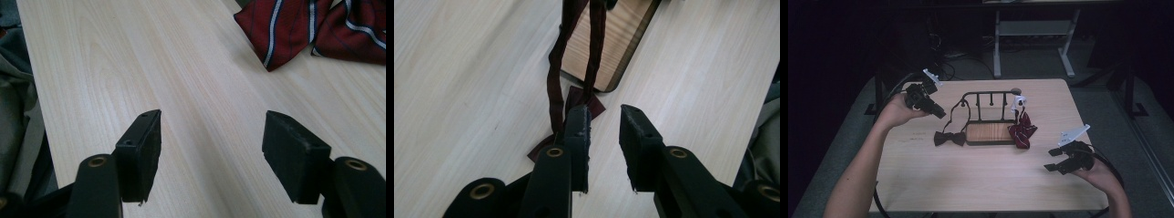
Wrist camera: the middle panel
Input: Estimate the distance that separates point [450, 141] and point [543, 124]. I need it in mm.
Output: approx. 122mm
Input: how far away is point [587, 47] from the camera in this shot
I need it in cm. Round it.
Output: approx. 29cm
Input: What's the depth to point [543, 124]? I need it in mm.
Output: approx. 275mm
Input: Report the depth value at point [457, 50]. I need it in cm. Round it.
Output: approx. 28cm
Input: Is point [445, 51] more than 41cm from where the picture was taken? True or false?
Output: false
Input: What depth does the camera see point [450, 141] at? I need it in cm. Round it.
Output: approx. 26cm
